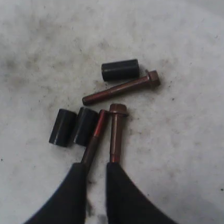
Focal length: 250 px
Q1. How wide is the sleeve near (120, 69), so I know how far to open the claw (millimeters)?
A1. 17 millimeters

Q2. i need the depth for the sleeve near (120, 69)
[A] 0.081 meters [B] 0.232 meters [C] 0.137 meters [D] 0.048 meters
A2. B

